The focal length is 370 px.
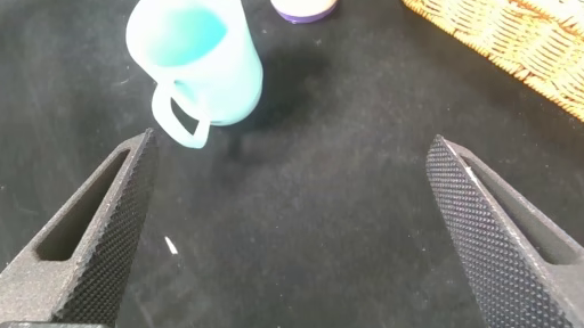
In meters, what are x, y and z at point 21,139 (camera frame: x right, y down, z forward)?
(-0.262, -0.024, 0.336)

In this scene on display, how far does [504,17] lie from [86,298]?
0.28 meters

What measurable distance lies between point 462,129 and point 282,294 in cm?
17.2

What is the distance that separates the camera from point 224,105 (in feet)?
0.89

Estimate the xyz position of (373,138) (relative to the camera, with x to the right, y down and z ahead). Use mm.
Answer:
(60, -19, 281)

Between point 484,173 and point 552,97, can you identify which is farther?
point 552,97

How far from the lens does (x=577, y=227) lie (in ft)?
0.78

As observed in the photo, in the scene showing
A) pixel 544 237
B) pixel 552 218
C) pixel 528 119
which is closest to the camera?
pixel 544 237

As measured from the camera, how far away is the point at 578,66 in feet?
0.78

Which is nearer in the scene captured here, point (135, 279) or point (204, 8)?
point (204, 8)

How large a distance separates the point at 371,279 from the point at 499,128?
0.14 m

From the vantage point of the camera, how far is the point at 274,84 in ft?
1.02

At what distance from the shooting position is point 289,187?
0.915ft

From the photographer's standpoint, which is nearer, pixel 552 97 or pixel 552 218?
pixel 552 218

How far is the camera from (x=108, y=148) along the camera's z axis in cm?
31.7

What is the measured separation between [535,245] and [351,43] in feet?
0.82

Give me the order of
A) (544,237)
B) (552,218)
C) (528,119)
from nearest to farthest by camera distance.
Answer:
(544,237)
(552,218)
(528,119)

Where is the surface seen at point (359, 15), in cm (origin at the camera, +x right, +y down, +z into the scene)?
(5.7, -12.7, 32.0)

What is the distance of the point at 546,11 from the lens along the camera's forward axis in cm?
22.5

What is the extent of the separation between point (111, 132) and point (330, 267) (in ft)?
0.73

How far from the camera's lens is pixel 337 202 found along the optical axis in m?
0.27

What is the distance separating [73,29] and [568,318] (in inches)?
17.66

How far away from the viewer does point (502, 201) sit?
0.10 m
